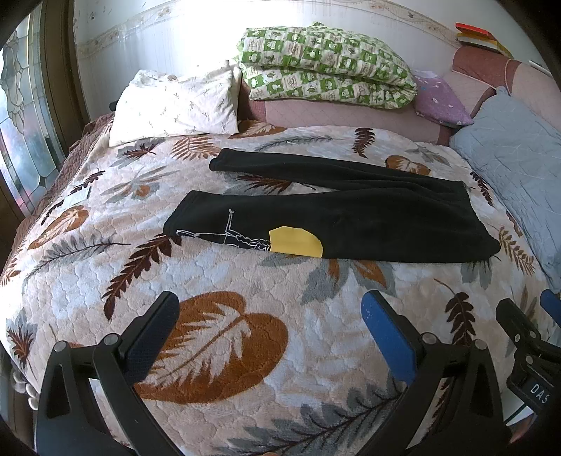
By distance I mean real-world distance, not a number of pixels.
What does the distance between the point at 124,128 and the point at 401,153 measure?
2.535 ft

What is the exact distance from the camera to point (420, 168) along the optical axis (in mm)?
411

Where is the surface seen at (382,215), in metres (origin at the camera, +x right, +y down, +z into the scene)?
(0.162, -0.021, 0.282)

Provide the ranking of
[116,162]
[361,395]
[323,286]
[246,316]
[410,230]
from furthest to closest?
1. [116,162]
2. [410,230]
3. [323,286]
4. [246,316]
5. [361,395]

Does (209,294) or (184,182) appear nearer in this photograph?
(209,294)

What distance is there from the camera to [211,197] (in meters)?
0.304

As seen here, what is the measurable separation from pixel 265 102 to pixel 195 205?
439 millimetres

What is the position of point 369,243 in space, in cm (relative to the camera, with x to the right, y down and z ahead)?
(12.6, 1.7, 25.2)

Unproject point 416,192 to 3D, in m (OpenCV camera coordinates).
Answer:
(0.252, -0.065, 0.306)

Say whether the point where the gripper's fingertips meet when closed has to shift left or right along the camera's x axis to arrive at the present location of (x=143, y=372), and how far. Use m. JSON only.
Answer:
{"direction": "left", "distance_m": 0.050}

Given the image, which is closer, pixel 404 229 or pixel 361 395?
pixel 361 395

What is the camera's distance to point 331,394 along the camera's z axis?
5.35 inches

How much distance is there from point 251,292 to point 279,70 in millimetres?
541

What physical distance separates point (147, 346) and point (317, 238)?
0.222 m

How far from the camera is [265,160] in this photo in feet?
1.270

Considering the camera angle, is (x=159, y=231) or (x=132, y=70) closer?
(x=159, y=231)

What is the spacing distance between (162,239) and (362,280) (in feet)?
0.817

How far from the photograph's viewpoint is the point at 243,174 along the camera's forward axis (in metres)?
0.382

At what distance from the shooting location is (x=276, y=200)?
0.299 meters

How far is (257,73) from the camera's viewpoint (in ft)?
1.548

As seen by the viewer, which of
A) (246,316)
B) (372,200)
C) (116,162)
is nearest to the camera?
(246,316)

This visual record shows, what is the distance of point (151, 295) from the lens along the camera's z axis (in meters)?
0.200

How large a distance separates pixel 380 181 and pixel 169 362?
1.260 ft

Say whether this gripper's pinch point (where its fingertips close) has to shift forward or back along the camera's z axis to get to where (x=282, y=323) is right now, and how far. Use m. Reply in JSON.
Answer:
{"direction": "forward", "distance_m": 0.056}

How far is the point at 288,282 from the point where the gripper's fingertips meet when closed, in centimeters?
9.6

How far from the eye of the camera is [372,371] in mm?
146

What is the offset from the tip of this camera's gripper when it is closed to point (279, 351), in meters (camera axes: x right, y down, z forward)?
(0.009, 0.071, 0.036)
